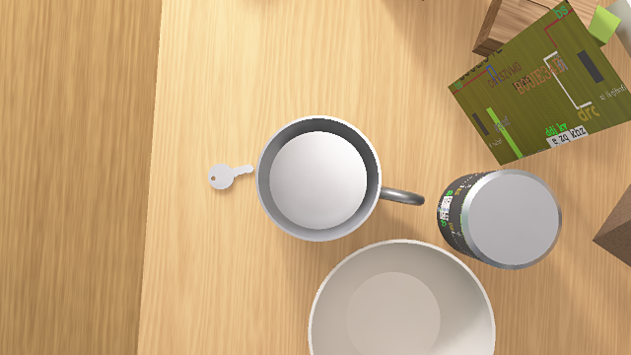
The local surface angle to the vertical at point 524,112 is 11°.
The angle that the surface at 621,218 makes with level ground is 89°.
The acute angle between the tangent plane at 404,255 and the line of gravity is 37°.
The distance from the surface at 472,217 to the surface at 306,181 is 6.5 inches.
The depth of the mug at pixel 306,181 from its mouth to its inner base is 3.1 inches.
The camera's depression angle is 89°.
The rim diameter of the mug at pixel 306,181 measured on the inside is 3.6 inches.
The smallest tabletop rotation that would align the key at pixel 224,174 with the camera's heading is 61°.
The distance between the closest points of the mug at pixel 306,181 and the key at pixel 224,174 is 0.5 inches.
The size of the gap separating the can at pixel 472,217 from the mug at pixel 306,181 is 0.7 inches.
